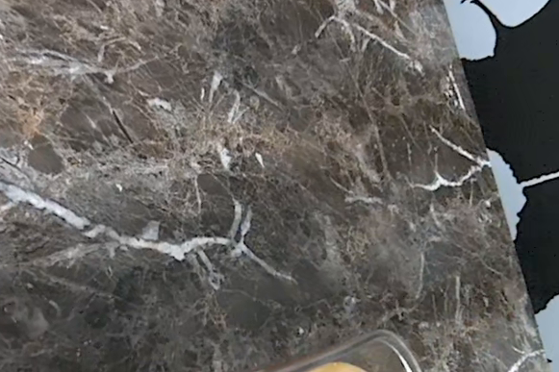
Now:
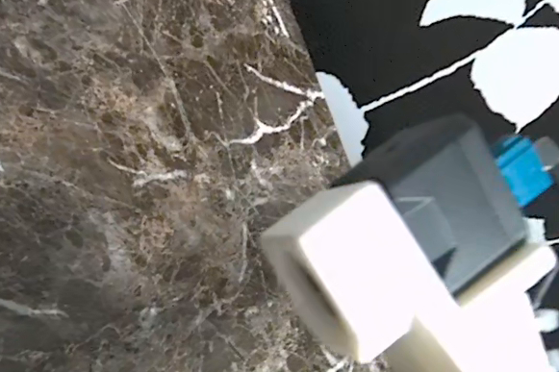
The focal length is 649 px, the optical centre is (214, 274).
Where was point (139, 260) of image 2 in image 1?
[346, 258]
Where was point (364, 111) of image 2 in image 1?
[523, 185]
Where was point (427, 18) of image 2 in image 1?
out of view
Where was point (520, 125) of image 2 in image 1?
out of view
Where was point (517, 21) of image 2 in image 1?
out of view
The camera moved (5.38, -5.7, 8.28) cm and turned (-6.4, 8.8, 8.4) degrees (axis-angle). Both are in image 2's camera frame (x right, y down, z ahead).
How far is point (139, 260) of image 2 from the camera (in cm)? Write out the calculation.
Same point in image 1: (346, 258)
Lens distortion: small
Without the rotation = (346, 258) rotated by (6.4, -8.8, -8.4) degrees = (237, 174)
Parallax in x = 237 - 139 = 98 px
Pixels from centre = 237 - 214 = 23 px
Depth = (focal length * move right - pixels from centre * move ahead) / parallax = (649 * 5.38 - 23 * 8.28) / 98 = (3491.62 - 190.44) / 98 = 3301.18 / 98 = 33.7 cm
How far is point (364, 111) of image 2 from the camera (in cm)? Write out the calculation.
Same point in image 1: (523, 185)
Lens distortion: small, but non-square pixels can throw off triangulation
Depth: about 64.5 cm
